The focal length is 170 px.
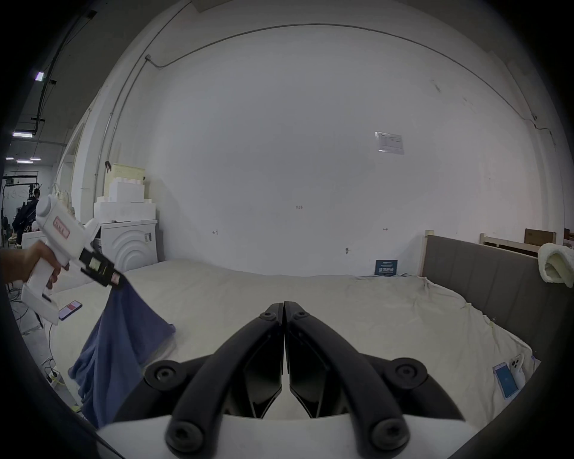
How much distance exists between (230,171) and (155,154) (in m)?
1.034

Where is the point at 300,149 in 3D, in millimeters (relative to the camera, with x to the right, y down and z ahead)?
(93, -568, 1109)

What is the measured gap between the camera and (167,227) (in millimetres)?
1340

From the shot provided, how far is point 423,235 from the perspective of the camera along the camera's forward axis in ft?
3.328

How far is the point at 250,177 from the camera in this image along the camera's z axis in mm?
1179

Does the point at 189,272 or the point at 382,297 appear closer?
the point at 382,297

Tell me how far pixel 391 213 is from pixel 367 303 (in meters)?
0.684

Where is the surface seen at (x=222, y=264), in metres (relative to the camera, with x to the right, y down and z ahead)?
(-0.516, 0.277, 1.265)

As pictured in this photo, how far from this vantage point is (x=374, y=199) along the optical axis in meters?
1.063

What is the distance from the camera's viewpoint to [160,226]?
1354 millimetres

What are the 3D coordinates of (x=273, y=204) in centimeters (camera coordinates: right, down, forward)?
(-10.0, -17.7, 117.0)

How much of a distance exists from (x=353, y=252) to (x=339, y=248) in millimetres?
107

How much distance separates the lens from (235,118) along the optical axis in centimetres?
115.8

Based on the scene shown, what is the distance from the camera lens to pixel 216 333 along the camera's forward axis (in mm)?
476

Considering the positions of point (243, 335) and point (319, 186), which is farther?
point (319, 186)

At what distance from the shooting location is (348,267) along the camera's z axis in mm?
1122

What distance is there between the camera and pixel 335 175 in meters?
1.090

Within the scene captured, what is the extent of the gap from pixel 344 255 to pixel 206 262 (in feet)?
3.554

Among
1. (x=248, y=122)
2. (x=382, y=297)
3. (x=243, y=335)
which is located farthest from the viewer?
(x=248, y=122)

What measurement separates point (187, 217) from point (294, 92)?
136.7 cm

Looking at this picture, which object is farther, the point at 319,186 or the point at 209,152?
the point at 209,152

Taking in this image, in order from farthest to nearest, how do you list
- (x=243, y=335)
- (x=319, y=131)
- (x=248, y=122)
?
(x=248, y=122) → (x=319, y=131) → (x=243, y=335)

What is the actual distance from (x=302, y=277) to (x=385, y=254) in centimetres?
61.4
